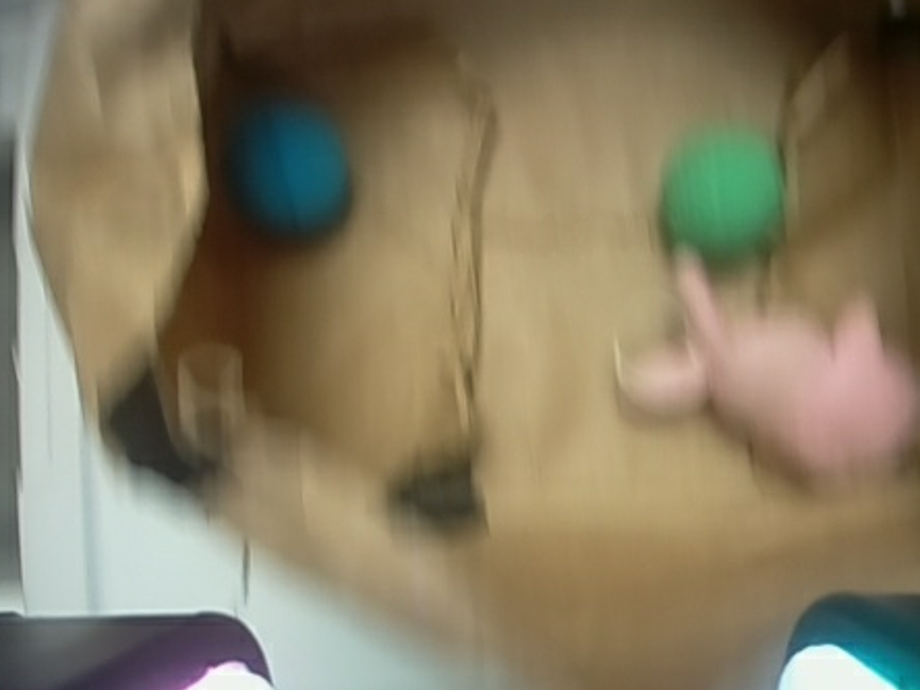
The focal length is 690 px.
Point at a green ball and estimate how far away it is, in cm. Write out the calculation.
Pixel: (726, 173)
Opposite edges: (722, 129), (722, 264)
Size in the image = 264 - 129 = 135 px
Physical size ~ 4.5 cm
Distance = focal length * physical size / size in the image = 690 * 4.5 / 135 = 23.0 cm
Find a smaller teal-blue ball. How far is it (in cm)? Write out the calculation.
Pixel: (286, 162)
Opposite edges: (290, 100), (290, 237)
Size in the image = 237 - 100 = 137 px
Physical size ~ 4.7 cm
Distance = focal length * physical size / size in the image = 690 * 4.7 / 137 = 23.7 cm
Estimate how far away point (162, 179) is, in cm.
14.8
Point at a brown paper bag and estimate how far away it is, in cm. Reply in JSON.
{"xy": [508, 67], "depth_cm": 24.2}
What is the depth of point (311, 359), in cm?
24.2
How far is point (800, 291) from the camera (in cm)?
23.6
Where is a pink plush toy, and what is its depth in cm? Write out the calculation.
Pixel: (831, 405)
Opposite edges: (686, 328), (919, 422)
Size in the image = sqrt((919 - 686)**2 + (422 - 328)**2) = 251 px
Physical size ~ 8.2 cm
Distance = focal length * physical size / size in the image = 690 * 8.2 / 251 = 22.5 cm
